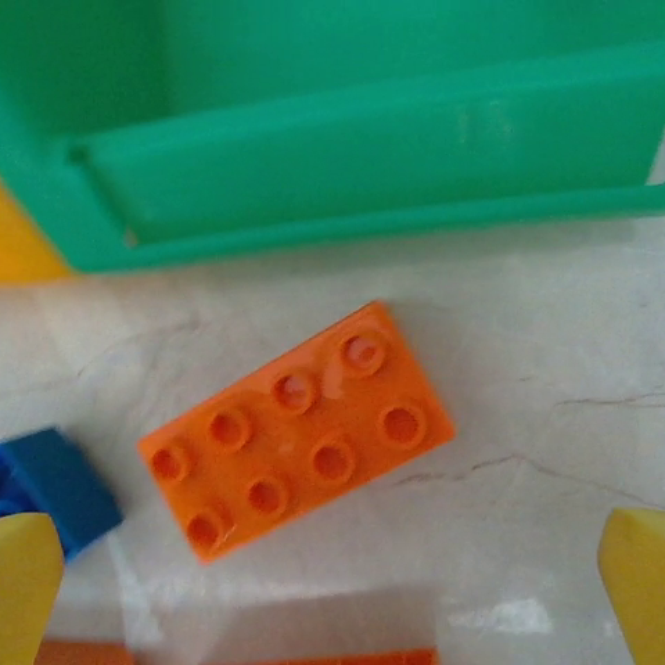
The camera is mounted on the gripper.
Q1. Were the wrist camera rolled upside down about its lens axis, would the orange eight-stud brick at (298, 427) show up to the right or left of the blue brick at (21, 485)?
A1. left

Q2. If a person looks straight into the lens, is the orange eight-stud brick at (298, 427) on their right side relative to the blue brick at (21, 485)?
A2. no

